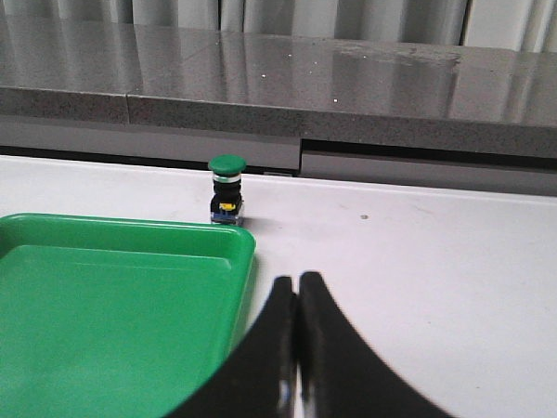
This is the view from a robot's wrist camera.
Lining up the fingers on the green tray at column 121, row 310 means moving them 5.7 inches to the left and 6.2 inches down.
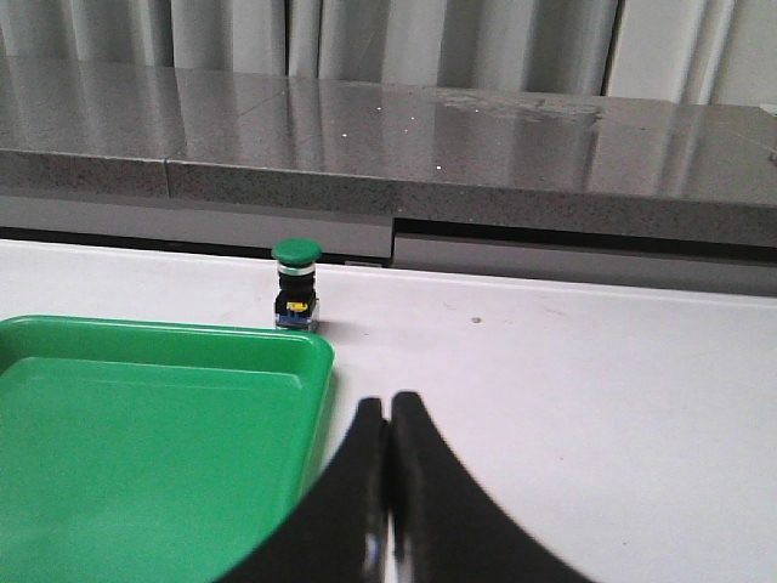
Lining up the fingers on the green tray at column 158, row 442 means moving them 5.7 inches to the left and 6.1 inches down.
